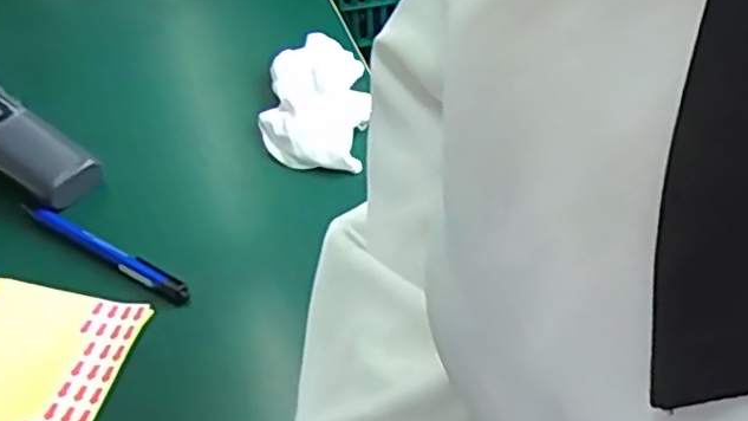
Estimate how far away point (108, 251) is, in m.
0.44
